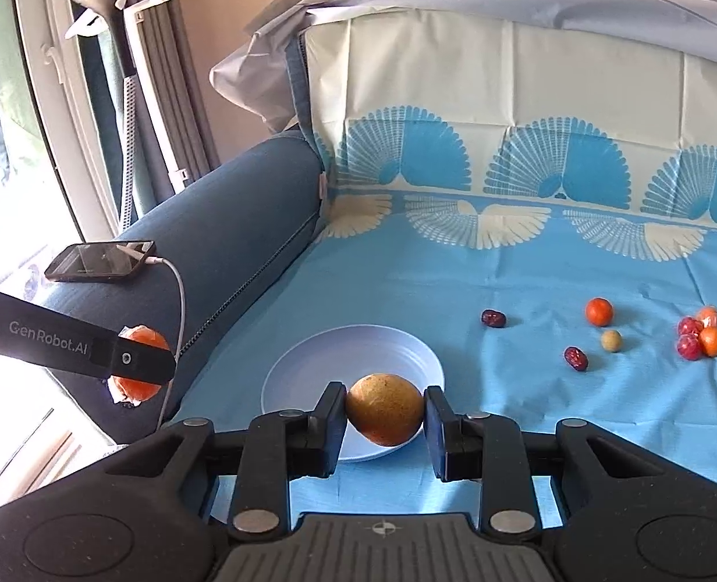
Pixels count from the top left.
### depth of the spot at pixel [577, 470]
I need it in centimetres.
The camera is 7.0cm from the spot at pixel [577, 470].

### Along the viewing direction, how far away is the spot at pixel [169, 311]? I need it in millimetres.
That's 485mm.

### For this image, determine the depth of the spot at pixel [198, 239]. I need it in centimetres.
The camera is 56.4cm from the spot at pixel [198, 239].

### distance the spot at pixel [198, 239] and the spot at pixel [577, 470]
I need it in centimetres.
Approximately 56.7cm.

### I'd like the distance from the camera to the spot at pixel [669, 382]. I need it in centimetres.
It's roughly 38.6cm from the lens.

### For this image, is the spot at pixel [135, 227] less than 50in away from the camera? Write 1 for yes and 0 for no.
1

